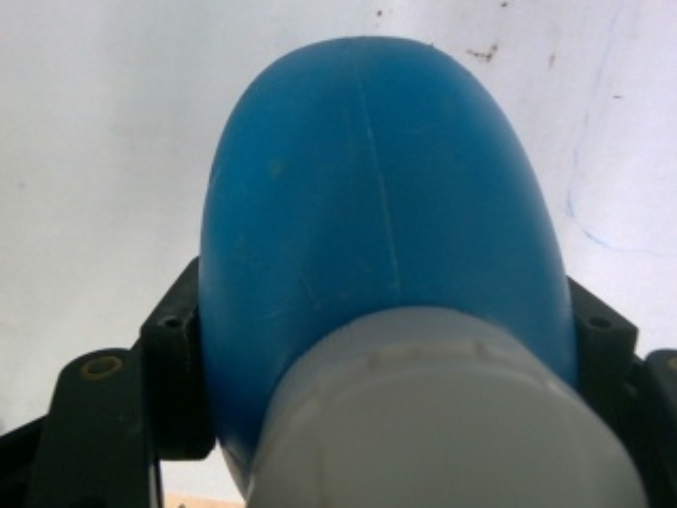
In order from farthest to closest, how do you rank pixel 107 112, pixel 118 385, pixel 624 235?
pixel 624 235, pixel 107 112, pixel 118 385

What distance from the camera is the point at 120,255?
0.243 metres

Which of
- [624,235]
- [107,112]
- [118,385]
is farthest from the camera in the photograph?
[624,235]

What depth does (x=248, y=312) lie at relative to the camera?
0.072 meters

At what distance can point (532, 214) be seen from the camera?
0.082 meters

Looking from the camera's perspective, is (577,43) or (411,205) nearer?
(411,205)

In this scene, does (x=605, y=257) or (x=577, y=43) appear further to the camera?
(x=605, y=257)

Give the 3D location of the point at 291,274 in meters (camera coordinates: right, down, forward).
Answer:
(-0.007, 0.003, 0.071)

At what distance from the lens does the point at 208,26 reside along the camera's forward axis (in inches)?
8.65

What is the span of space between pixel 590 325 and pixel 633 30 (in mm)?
215

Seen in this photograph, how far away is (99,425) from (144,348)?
1.9 cm

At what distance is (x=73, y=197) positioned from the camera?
0.772 ft

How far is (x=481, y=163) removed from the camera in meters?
0.079

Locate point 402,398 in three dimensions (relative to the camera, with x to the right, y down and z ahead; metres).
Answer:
(0.007, 0.016, 0.051)

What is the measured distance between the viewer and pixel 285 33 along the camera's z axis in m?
0.222

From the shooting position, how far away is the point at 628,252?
25.6 cm

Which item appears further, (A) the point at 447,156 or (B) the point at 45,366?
(B) the point at 45,366

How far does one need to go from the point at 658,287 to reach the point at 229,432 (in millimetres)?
270

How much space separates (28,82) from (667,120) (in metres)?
0.321

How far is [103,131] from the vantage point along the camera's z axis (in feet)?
0.750

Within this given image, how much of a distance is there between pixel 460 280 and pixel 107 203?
0.714ft

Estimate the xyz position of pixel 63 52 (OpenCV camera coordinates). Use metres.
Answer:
(-0.134, -0.098, 0.219)

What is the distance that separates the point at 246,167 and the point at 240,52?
0.170 meters
